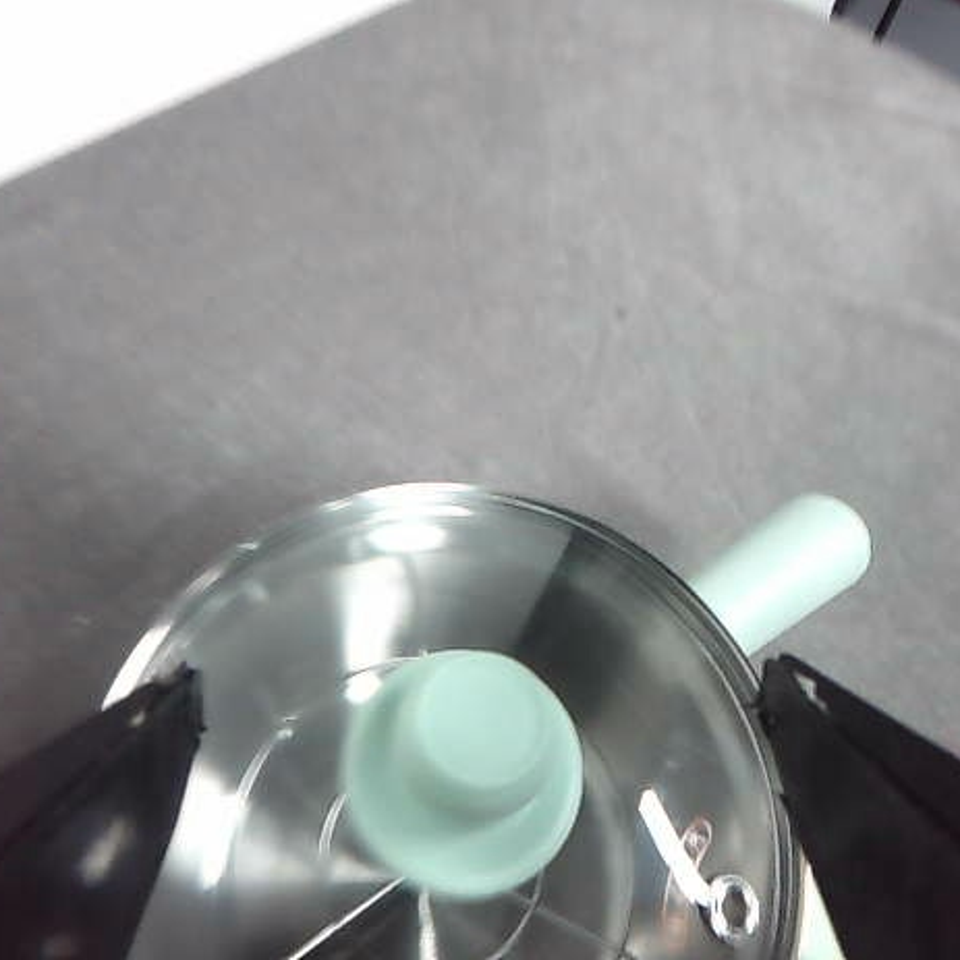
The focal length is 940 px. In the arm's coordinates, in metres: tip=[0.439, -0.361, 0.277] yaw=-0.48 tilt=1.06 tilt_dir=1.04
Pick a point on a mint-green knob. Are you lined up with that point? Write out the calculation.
Mint-green knob: at (461, 753)
Going straight down, the gripper lands at: (462, 868)
Offset right in the image ≈ -0.002 m
Offset up in the image ≈ 0.014 m
Image right, in the arm's axes = (cos(yaw), sin(yaw)) = (cos(-0.48), sin(-0.48)) = (0.887, -0.462)
Image up, in the arm's axes = (-sin(yaw), cos(yaw)) = (0.462, 0.887)
Move = offset right × image right + offset up × image up = -0.002 × (0.887, -0.462) + 0.014 × (0.462, 0.887) = (0.005, 0.013) m
Goal = tip + move = (0.439, -0.361) + (0.005, 0.013) = (0.444, -0.348) m
Distance to move = √(0.005² + 0.013²) = 0.014 m
Lined up (within 0.02 m)? 0.014 < 0.02, so yes
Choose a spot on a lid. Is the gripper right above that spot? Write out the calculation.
Lid: at (336, 623)
Going straight down, the gripper lands at: (462, 868)
Offset right in the image ≈ -0.032 m
Offset up in the image ≈ 0.069 m
Image right, in the arm's axes = (cos(yaw), sin(yaw)) = (cos(-0.48), sin(-0.48)) = (0.887, -0.462)
Image up, in the arm's axes = (-sin(yaw), cos(yaw)) = (0.462, 0.887)
Move = offset right × image right + offset up × image up = -0.032 × (0.887, -0.462) + 0.069 × (0.462, 0.887) = (0.003, 0.076) m
Goal = tip + move = (0.439, -0.361) + (0.003, 0.076) = (0.442, -0.285) m
Distance to move = √(0.003² + 0.076²) = 0.076 m
Lined up (within 0.02 m)? 0.076 ≥ 0.02, so no
